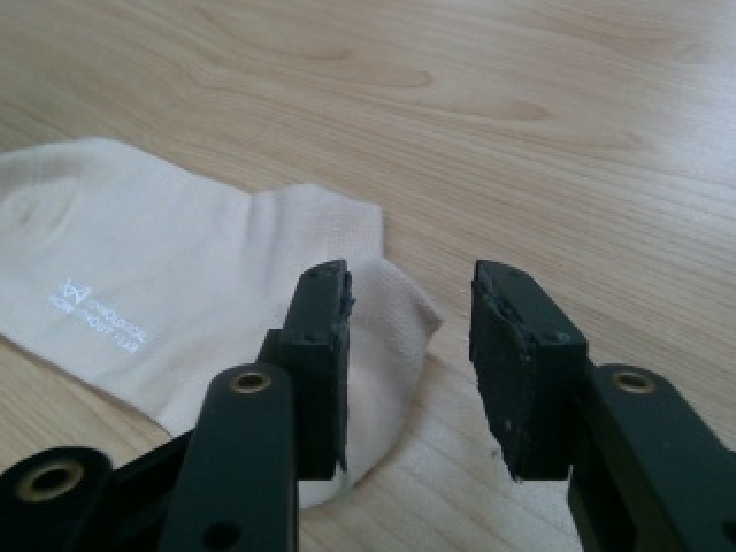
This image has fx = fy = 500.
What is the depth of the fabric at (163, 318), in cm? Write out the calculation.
Physical span ≈ 8.1 cm
Edges: (120, 399), (234, 189)
Apparent span = √((234 − 120)² + (399 − 189)²) = 239 px
Distance = focal length × physical span ÷ apparent span = 500 × 8.1 ÷ 239 = 16.9 cm
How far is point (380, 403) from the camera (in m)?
0.136
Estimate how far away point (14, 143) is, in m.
0.212
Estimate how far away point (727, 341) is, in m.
0.136
